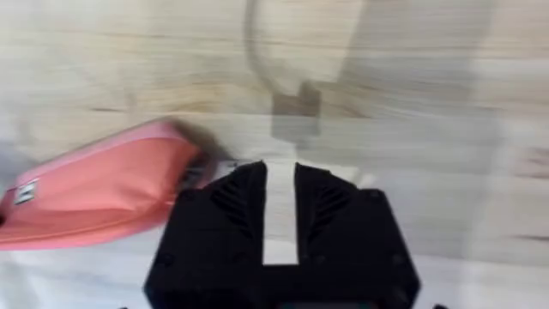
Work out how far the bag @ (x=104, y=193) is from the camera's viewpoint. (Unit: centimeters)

25.9 centimeters

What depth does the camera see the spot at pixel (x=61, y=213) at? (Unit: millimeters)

272 millimeters

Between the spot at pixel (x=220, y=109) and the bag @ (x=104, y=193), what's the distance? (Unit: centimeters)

11.8 centimeters

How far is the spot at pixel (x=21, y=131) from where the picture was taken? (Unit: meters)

0.327 meters

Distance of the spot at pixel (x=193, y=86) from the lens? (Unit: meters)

0.263 meters

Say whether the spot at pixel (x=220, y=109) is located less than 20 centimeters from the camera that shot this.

No

